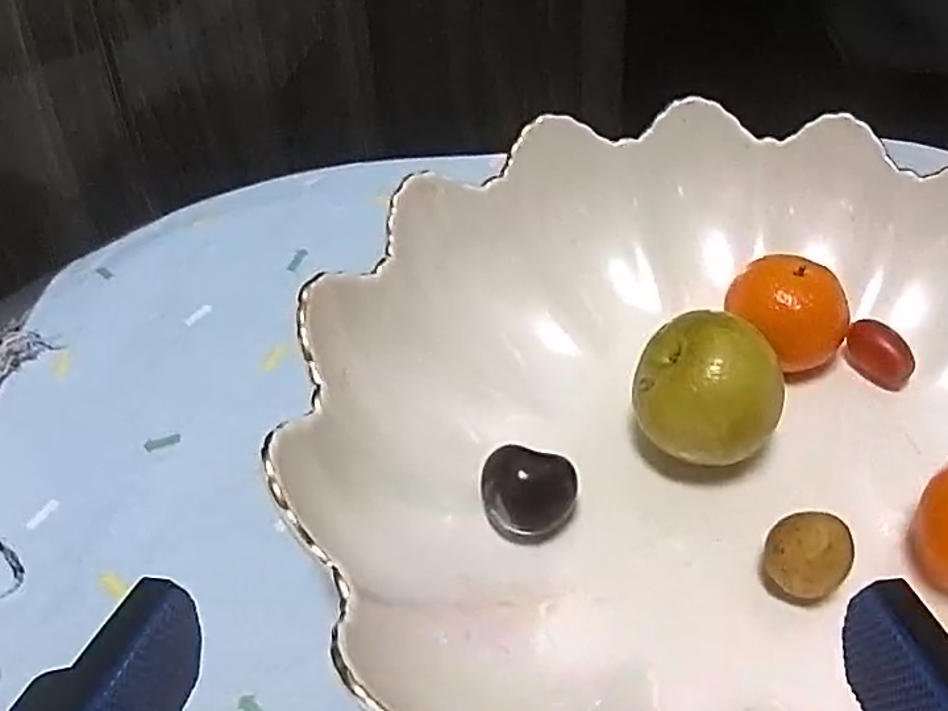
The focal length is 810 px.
Q: To hold on to the pale blue cloth @ (109, 412) for as long as possible while panning, which way should the camera go, left or right?
A: left
Q: If a gripper meant to grasp the leftmost of the dark cherry @ (527, 491) or the green fruit @ (709, 389) in the image slipped onto the other one, which did it end up grasping?
A: the green fruit
Q: If a spotlight sweeping sideways lit the dark cherry @ (527, 491) first and then the small red tomato @ (880, 353), which way was it moving, left or right?
A: right
Q: If the image were cropped to keep only x < width / 2, would the small red tomato @ (880, 353) be cut out?
A: yes
Q: Should a person facing the camera turn right to look at the green fruit @ (709, 389)?
A: no
Q: If you convert top-origin pixel y to y-up coordinates using y' = height - y, which has the smaller y', the small brown fruit @ (807, 553) or the small red tomato @ (880, 353)?
A: the small brown fruit
